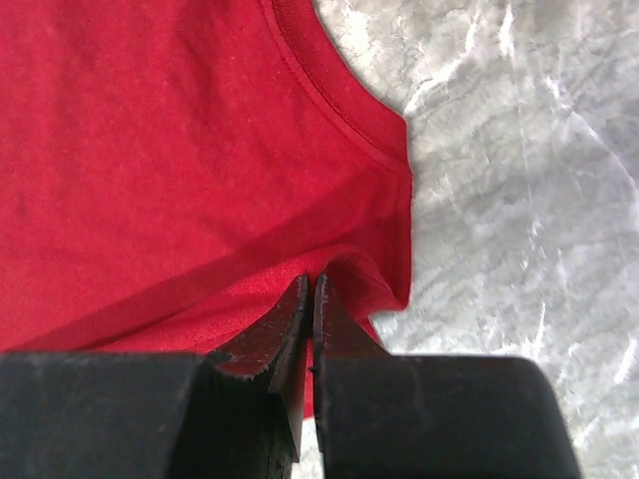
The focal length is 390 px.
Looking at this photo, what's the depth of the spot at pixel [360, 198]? about 20.6 cm
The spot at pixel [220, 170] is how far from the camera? about 21.8 cm
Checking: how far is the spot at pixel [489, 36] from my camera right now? about 18.1 cm
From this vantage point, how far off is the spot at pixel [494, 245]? about 20.1 cm
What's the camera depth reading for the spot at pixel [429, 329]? about 21.8 cm
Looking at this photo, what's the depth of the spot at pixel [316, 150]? about 20.6 cm
